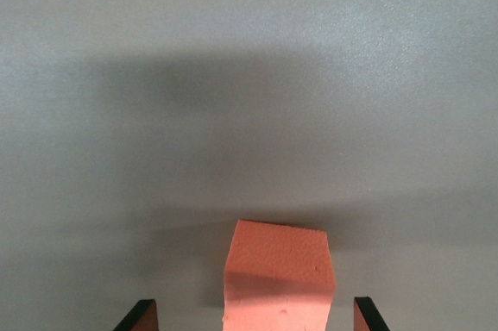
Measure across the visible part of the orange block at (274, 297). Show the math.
Real size ≈ 5.5 cm
Edge pixels: (224, 291), (330, 304)
Apparent size = √((330 − 224)² + (304 − 291)²) = 107 px
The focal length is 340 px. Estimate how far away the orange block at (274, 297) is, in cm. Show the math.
Distance from the camera = focal length × real size ÷ apparent size = 340 × 5.5 ÷ 107 = 17.5 cm
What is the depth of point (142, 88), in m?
0.199
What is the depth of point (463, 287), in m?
0.235
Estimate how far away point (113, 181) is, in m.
0.219
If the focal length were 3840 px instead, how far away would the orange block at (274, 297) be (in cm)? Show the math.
Distance from the camera = focal length × real size ÷ apparent size = 3840 × 5.5 ÷ 107 = 197.4 cm
